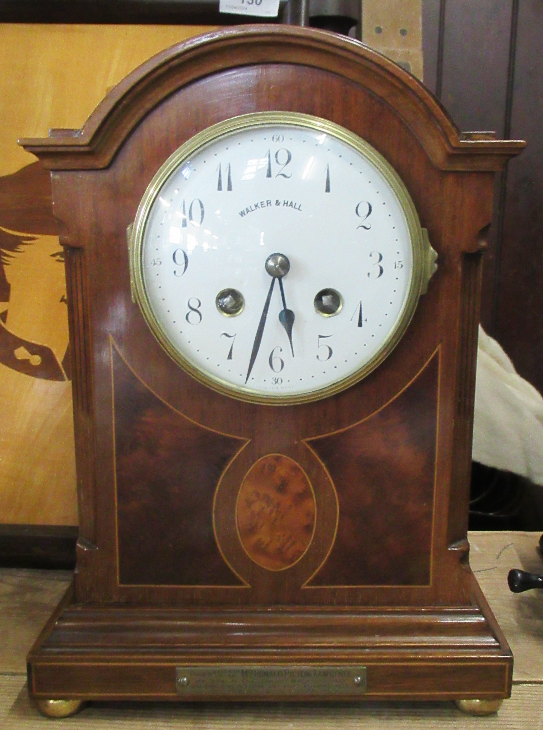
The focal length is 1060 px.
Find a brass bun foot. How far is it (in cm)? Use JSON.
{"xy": [59, 707], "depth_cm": 45.4}
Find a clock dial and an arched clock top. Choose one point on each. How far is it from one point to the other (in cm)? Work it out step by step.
Clock dial: at (277, 257), depth: about 43.9 cm
Arched clock top: at (267, 51), depth: about 43.6 cm
Difference in the image plane: about 8.4 cm
Depth difference = 43.9 - 43.6 = 0.3 cm
Distance = sqrt(difference in the image plane^2 + depth difference^2) = sqrt(8.4^2 + 0.3^2) = 8.4 cm
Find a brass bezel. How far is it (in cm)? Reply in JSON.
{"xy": [313, 125], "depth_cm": 43.6}
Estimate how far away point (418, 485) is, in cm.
46.5
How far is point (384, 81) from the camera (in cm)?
43.6
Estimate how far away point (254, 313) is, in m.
0.447
